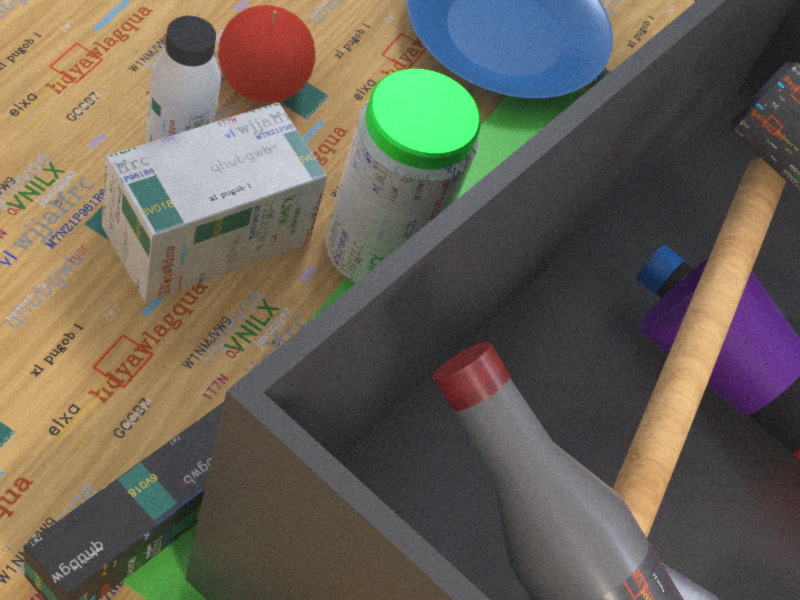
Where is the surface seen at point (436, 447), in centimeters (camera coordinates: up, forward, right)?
(-9.2, 83.7, 2.3)

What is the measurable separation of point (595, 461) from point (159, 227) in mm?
309

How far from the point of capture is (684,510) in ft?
2.791

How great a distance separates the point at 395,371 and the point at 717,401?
254mm

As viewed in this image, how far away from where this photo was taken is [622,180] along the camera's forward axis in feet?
3.051

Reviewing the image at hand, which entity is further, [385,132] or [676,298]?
[676,298]

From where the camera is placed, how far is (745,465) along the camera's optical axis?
87.9 cm

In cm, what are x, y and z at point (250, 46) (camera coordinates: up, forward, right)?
(17.2, 91.7, -10.2)

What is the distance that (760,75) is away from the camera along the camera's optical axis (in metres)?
1.042

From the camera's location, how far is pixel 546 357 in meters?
0.892

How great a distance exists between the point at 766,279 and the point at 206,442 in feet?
1.437

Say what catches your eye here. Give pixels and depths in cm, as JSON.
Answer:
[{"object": "bottle", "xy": [184, 80], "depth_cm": 83.4}]

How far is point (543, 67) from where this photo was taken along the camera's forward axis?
40.80 inches

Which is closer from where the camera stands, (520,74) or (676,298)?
(676,298)

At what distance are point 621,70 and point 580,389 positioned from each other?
0.767ft

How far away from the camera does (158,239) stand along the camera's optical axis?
0.800 metres

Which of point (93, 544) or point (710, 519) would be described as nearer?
point (93, 544)

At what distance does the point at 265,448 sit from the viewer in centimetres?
58.8
